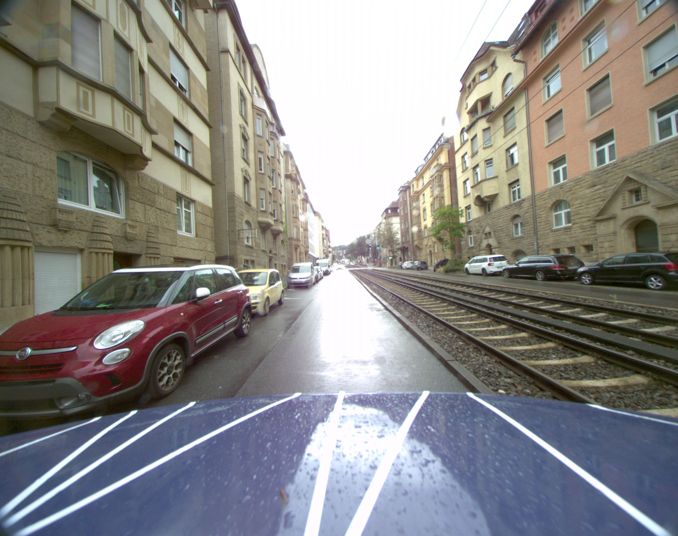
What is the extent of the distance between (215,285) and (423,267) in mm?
36424

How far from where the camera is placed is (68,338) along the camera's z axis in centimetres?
270

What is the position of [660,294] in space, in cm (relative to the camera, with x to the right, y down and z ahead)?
(1177, 96, 894)

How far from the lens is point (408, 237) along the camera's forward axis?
5859 cm

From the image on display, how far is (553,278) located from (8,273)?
20106 mm

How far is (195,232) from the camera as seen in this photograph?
468 inches

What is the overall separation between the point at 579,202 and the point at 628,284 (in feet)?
30.5

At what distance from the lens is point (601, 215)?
14909 millimetres

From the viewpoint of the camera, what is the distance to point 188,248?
1121 centimetres

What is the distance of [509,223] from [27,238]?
29467mm

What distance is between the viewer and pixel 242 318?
5.71 m

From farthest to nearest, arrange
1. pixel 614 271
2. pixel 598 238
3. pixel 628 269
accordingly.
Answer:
1. pixel 598 238
2. pixel 614 271
3. pixel 628 269

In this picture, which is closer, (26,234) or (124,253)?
(26,234)

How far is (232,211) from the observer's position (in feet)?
54.0

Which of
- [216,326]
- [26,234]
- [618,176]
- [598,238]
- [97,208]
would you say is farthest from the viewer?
[598,238]

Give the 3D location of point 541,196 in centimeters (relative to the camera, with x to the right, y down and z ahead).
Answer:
(1614, -569, 1956)

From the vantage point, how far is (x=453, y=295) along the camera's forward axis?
38.6 ft

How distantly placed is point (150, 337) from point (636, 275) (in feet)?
50.9

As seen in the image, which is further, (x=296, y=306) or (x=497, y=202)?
(x=497, y=202)

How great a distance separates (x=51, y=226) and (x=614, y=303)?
15.7m

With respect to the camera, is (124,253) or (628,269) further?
(628,269)

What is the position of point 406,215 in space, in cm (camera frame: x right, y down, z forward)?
(1587, -1238, 5846)

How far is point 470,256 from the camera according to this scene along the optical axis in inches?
1229
